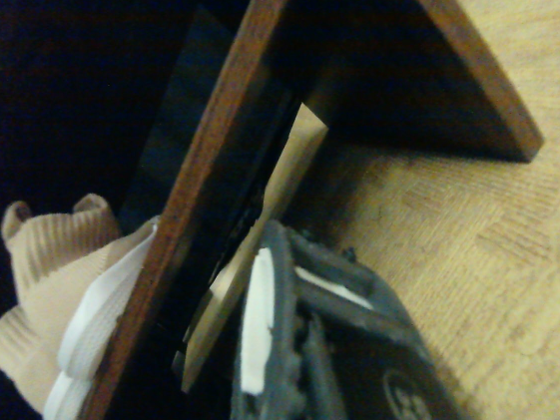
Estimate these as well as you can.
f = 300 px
Prompt: Work out which of the point at <390, 148> and the point at <360, 135> is closer to the camera.
Response: The point at <390, 148>.

Prompt: Work out how far the point at <215, 120> is from the camera's viewpoint. In cm, please. No need to be exact. Say it as you would aloud.
Response: Ten centimetres.

Prompt: Estimate the distance from the camera to the point at <433, 131>. In cm, please. No need to be exact. Say it as you would aloud.
Response: Seventeen centimetres.

Prompt: How far away does the point at <439, 51> sit from the point where this was shot? In cm, please. No need to be exact. Say it as you would aloud.
Response: Eleven centimetres.

Prompt: What's the camera depth reading for the point at <459, 112>? In cm, please. No need to be exact. Say it as you would aloud.
Response: Fourteen centimetres.

Prompt: Estimate the true distance between the point at <433, 131> and the point at <390, 148>. In cm, please. No need to be exact. Say it as you would aloud.
Response: Six centimetres.

